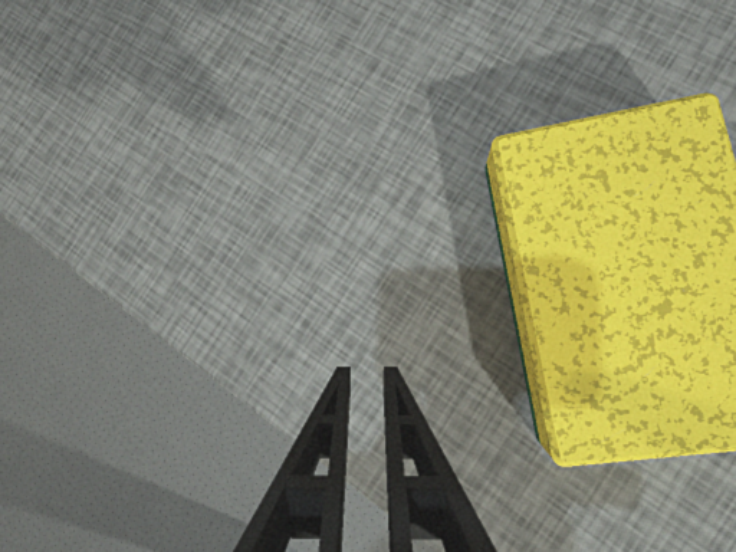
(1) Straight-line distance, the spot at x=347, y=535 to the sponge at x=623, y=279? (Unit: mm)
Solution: 775 millimeters.
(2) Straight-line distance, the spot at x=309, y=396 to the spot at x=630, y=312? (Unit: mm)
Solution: 118 millimeters.
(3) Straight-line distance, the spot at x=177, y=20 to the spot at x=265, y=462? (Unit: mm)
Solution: 755 millimeters.
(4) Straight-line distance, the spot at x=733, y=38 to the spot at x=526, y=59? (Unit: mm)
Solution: 74 millimeters.
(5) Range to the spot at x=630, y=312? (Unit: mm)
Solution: 132 millimeters.
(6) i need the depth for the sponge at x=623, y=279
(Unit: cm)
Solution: 13 centimeters.
